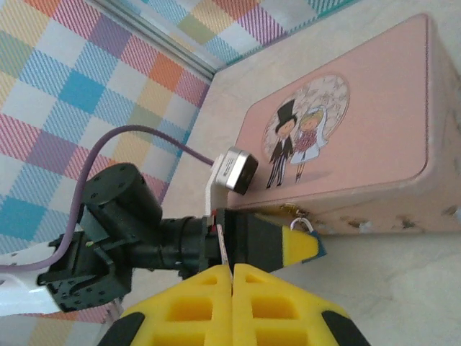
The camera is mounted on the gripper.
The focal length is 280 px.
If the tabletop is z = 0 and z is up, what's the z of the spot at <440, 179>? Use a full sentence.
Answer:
Measured up from the tabletop, the spot at <440, 179> is at 9.1 cm.
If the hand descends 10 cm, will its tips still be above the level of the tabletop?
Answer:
yep
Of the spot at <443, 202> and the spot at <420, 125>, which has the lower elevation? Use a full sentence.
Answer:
The one that's lower is the spot at <443, 202>.
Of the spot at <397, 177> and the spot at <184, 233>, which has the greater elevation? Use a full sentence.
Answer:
Of the spot at <397, 177> and the spot at <184, 233>, the spot at <184, 233> is higher.
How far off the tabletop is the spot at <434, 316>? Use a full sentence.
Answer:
Relative to the tabletop, the height of the spot at <434, 316> is 0.0 cm.
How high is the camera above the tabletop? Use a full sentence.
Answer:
The lens's height over the tabletop is 29.0 cm.
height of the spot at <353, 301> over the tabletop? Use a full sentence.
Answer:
The spot at <353, 301> is 0.0 cm above the tabletop.
